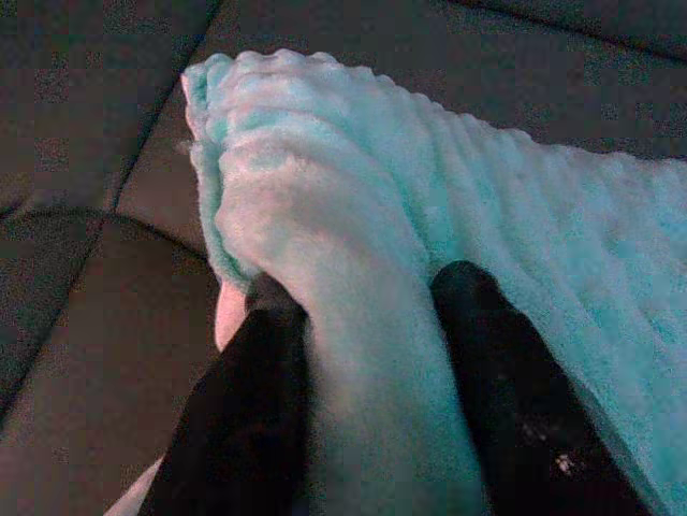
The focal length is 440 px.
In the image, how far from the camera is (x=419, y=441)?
6.2cm

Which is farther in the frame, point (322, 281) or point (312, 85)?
point (312, 85)

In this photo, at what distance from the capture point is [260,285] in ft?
0.253

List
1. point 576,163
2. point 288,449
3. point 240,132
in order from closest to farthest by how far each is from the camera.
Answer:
point 288,449
point 240,132
point 576,163

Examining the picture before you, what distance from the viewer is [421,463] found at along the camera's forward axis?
2.42 inches

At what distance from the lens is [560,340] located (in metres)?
0.099

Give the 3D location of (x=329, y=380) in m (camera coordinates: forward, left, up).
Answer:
(0.066, 0.003, -0.018)

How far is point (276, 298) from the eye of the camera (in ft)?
0.241

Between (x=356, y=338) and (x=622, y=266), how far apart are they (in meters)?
0.089

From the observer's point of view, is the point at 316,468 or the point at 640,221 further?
the point at 640,221

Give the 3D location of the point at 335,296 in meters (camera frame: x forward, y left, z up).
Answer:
(0.070, 0.002, -0.006)

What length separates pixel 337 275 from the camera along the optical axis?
0.071 meters

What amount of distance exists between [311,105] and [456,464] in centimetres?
8.8

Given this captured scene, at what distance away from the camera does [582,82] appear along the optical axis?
0.320 meters

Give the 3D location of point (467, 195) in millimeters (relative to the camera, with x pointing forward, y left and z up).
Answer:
(116, -32, 17)

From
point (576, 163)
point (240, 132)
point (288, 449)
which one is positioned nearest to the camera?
point (288, 449)

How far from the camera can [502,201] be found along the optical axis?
0.120 meters

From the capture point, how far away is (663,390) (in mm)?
99

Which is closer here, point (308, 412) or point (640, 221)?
point (308, 412)

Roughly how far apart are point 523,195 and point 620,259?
0.102ft

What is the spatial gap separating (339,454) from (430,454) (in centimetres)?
1.3

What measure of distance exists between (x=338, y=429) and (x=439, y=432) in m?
0.015

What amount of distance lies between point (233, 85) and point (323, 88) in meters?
0.030
